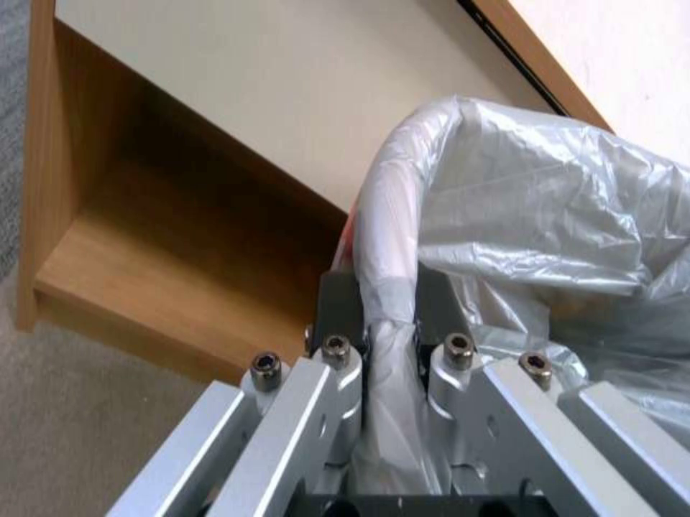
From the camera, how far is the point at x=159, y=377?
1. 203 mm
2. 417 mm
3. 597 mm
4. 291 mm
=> 2. 417 mm
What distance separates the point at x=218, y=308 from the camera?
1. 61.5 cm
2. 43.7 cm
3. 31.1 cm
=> 2. 43.7 cm
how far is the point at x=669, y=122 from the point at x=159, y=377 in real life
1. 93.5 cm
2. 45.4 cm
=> 1. 93.5 cm
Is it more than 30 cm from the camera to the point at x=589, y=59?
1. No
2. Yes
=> 2. Yes
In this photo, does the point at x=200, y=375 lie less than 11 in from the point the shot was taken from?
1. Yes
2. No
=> 2. No
